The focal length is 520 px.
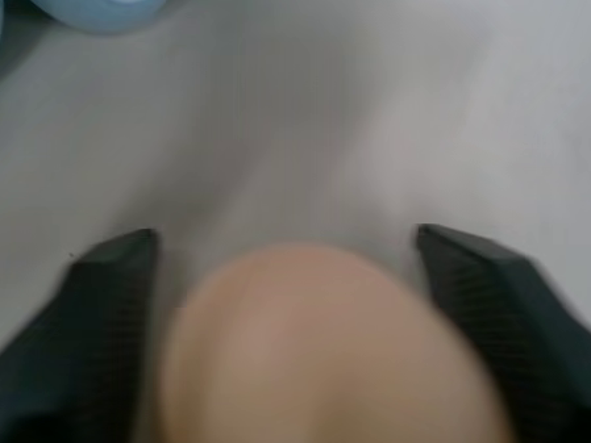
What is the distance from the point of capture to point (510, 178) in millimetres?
124

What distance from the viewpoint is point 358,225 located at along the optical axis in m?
0.110

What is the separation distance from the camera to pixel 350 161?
118mm

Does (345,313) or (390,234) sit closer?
(345,313)

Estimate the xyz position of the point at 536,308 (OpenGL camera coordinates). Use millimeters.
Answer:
(31, -11, -69)

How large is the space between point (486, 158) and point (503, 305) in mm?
62

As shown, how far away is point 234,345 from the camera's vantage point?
0.067m

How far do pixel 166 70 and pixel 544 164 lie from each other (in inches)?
3.65

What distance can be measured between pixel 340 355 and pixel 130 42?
0.302 ft

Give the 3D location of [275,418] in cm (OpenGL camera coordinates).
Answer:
(-0.2, -2.4, -6.3)

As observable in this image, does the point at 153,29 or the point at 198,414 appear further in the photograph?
the point at 153,29

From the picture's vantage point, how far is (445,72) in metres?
0.135

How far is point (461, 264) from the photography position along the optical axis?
8.3 centimetres

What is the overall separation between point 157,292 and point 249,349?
0.033 meters

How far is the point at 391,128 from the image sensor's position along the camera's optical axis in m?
0.124

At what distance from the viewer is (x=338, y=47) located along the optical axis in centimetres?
13.2

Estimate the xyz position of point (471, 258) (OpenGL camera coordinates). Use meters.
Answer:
(0.027, -0.006, -0.080)

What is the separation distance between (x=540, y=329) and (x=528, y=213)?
0.194 ft

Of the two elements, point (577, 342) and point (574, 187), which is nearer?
point (577, 342)

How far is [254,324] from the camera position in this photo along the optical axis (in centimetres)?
6.8

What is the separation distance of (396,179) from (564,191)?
1.58 inches
